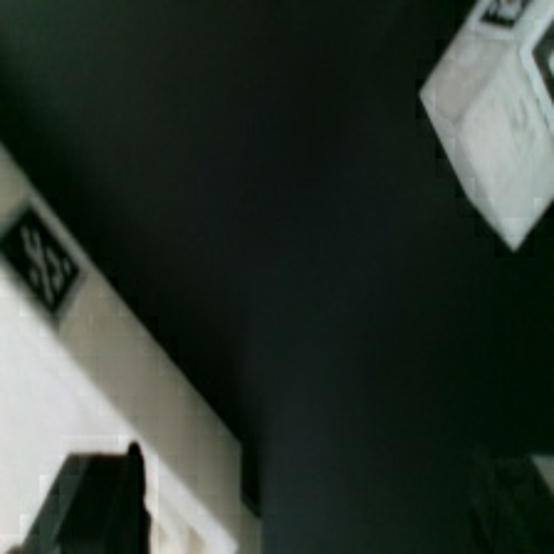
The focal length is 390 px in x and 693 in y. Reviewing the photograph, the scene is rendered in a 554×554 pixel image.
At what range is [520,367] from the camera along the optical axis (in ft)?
0.540

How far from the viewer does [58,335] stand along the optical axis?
0.122 metres

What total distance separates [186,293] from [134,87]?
0.046 m

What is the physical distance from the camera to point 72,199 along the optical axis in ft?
0.463

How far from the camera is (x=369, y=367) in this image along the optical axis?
0.162 metres

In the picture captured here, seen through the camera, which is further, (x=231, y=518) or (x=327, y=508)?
(x=327, y=508)

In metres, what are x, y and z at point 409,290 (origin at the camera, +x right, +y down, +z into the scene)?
(0.051, 0.004, 0.155)

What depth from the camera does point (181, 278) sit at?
0.150 metres

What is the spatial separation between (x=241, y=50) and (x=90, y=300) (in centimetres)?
7.2

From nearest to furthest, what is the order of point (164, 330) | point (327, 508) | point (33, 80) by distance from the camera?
point (33, 80) → point (164, 330) → point (327, 508)

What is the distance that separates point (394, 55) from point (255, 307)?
2.84 inches

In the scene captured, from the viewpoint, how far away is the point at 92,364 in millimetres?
128

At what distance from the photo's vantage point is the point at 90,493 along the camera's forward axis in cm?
7.2

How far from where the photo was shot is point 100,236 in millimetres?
145

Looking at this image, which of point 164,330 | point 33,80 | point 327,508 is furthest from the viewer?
point 327,508

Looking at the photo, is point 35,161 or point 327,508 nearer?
point 35,161

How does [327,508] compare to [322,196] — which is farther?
[327,508]

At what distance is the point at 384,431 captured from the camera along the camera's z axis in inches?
6.67

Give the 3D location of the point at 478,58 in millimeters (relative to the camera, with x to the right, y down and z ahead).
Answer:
(57, -35, 114)

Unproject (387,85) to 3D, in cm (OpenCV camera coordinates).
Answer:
(3.7, -3.7, 13.6)

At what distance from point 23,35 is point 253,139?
0.078m

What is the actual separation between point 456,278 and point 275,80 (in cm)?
8.3

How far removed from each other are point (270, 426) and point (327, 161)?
2.67 inches
